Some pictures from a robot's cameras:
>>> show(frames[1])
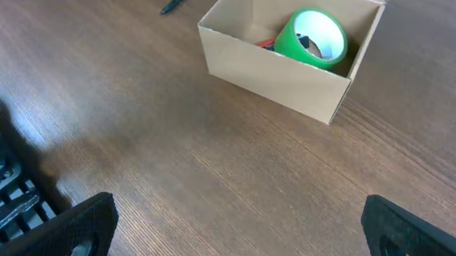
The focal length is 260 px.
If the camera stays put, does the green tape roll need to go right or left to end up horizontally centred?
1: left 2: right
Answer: 1
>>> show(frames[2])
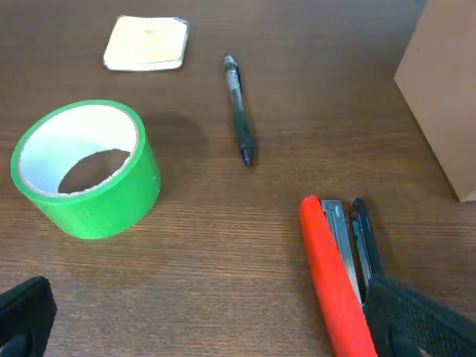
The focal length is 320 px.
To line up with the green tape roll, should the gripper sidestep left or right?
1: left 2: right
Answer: 1
